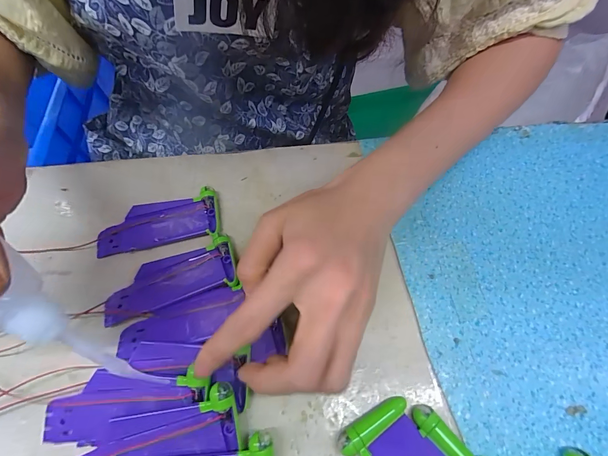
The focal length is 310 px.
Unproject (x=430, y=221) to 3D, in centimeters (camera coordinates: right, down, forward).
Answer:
(9.9, -0.5, 24.4)

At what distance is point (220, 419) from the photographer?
17.0 cm

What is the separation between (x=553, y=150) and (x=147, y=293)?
0.355m

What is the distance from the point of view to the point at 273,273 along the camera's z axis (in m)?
0.160

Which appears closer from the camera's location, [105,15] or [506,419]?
[506,419]

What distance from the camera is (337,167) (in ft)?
0.891

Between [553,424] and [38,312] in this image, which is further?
[553,424]

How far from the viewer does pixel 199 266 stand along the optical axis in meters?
0.223

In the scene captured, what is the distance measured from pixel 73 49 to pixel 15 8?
0.037 metres

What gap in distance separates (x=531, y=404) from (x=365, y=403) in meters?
0.097

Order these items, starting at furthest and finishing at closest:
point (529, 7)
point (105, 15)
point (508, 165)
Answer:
point (508, 165) → point (529, 7) → point (105, 15)

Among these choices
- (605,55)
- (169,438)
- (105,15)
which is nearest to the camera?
(169,438)

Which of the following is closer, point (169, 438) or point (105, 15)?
point (169, 438)

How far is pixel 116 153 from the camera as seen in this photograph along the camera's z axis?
37.3cm

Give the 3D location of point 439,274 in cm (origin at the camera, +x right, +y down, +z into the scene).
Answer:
(9.7, 3.3, 22.3)

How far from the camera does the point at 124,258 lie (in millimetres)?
229

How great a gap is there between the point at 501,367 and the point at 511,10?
252 millimetres

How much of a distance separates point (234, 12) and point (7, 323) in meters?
0.206

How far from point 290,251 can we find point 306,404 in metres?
0.095

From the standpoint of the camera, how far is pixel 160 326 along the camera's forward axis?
20.3cm

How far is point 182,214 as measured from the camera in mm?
244

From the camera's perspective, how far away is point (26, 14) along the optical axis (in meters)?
0.217

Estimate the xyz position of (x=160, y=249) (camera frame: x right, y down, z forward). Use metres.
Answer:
(-0.107, 0.016, 0.233)
